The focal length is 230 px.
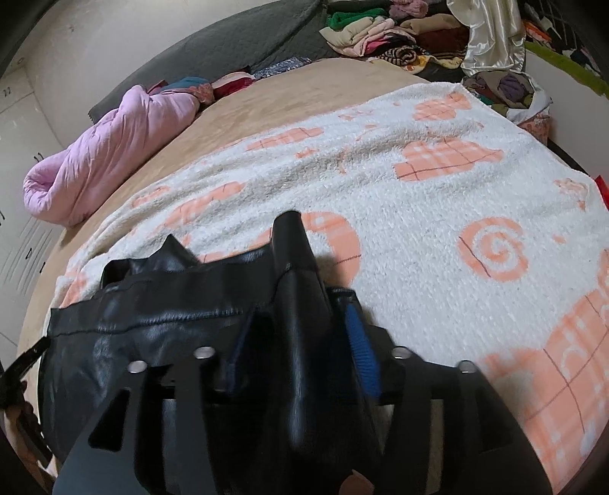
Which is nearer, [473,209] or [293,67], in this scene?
[473,209]

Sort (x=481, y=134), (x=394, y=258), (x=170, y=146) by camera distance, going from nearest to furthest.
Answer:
(x=394, y=258), (x=481, y=134), (x=170, y=146)

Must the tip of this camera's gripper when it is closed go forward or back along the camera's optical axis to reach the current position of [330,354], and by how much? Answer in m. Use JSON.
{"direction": "back", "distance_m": 0.045}

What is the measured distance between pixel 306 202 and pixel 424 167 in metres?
0.132

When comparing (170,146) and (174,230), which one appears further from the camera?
(170,146)

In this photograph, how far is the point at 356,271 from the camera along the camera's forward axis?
0.547 feet

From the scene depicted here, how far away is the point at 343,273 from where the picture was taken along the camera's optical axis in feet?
0.555

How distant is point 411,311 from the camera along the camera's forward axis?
0.439ft

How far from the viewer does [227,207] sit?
26.4cm

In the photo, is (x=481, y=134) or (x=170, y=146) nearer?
(x=481, y=134)

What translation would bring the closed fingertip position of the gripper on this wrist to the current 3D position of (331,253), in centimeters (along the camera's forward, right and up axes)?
(5.4, 2.1, 3.2)

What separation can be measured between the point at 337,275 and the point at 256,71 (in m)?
1.703

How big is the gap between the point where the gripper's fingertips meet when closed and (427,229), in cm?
11.7

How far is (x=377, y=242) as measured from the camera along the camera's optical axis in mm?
176

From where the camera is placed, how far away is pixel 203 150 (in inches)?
19.08

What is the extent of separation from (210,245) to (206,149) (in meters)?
0.364

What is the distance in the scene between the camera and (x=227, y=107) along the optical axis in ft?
2.673

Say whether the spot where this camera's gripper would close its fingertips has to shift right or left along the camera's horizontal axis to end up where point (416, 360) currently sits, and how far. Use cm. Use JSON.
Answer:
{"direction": "right", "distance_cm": 3.8}

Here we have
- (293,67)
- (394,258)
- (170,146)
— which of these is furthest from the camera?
(293,67)

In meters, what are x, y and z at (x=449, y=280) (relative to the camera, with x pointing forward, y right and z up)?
(0.136, 0.101, -0.022)

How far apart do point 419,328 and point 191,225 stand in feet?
0.881

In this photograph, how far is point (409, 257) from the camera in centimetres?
15.9

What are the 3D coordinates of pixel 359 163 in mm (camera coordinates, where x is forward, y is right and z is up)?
(242, 63, 94)

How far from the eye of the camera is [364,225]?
190mm

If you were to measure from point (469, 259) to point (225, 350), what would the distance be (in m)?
0.166

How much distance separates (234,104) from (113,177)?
0.573 m

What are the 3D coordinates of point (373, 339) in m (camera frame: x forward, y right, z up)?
(0.080, 0.026, -0.034)
